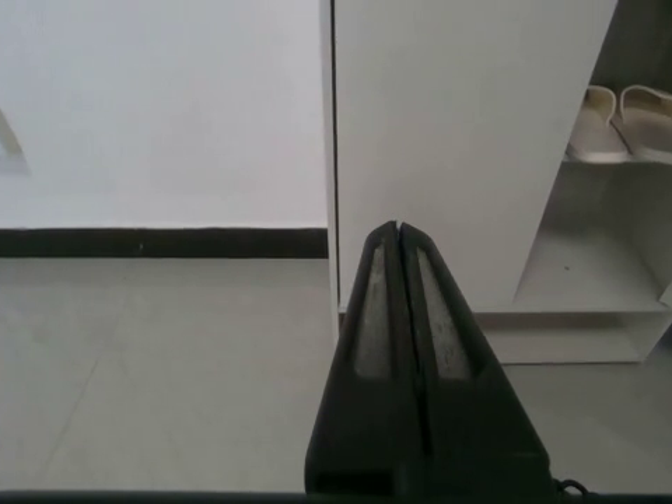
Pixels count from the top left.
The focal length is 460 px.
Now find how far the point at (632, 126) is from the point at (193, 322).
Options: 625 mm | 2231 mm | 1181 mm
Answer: 625 mm
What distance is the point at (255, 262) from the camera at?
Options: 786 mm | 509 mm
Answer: 786 mm
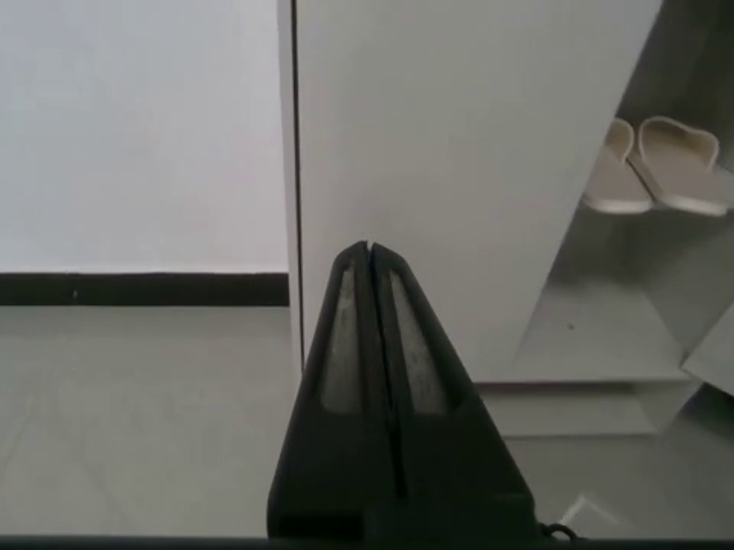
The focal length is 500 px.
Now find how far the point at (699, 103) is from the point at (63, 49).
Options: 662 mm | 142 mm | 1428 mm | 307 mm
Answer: 662 mm
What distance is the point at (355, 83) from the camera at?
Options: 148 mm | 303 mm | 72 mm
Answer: 303 mm
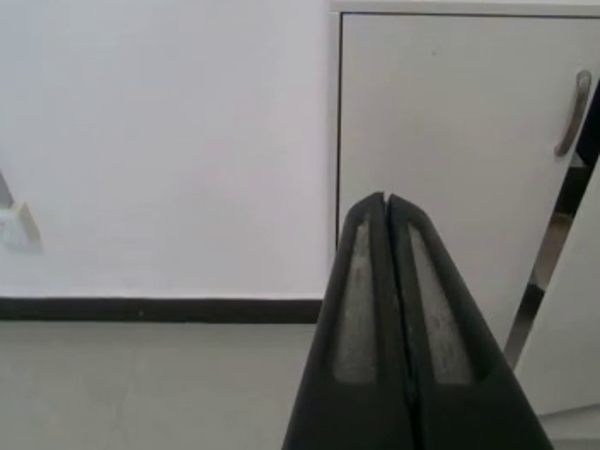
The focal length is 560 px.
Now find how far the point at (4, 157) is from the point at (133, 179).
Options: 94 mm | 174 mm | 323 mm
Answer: 174 mm
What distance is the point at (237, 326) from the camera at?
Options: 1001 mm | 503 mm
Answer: 1001 mm
